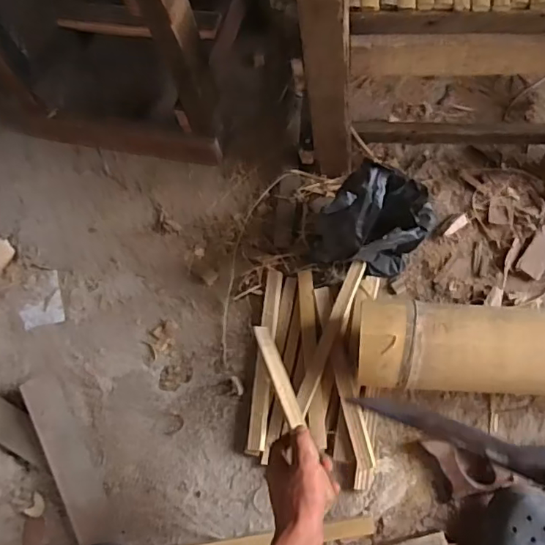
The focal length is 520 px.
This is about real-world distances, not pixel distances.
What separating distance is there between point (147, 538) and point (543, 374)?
22.45 inches

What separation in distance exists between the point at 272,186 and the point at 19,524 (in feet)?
2.06

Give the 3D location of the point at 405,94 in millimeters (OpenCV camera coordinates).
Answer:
(261, -343, 980)

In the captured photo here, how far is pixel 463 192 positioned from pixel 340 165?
0.714 feet

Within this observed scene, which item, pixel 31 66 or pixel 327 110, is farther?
pixel 31 66

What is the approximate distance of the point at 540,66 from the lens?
670mm

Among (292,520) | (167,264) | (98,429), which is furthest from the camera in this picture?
(167,264)

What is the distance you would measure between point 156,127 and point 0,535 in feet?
2.32

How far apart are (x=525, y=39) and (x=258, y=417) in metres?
0.63

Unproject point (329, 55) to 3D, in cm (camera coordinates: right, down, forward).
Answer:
(7.6, -27.7, 66.1)

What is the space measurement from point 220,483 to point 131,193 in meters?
0.53

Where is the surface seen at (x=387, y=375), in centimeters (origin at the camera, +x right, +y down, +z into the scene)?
(15.1, 13.1, 65.4)

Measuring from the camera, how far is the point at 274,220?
2.929 ft

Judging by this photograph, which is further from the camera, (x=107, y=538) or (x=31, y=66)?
(x=31, y=66)

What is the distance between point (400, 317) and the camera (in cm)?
66.4

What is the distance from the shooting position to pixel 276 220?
891 mm

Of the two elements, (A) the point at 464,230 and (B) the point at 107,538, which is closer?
(B) the point at 107,538

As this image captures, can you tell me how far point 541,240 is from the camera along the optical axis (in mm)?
800

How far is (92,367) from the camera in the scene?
855 mm

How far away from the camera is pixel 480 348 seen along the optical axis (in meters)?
0.63

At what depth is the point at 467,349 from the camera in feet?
2.08

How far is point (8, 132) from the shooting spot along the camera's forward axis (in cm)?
106.5

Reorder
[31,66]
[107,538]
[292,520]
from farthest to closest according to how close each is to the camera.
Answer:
[31,66] > [107,538] > [292,520]
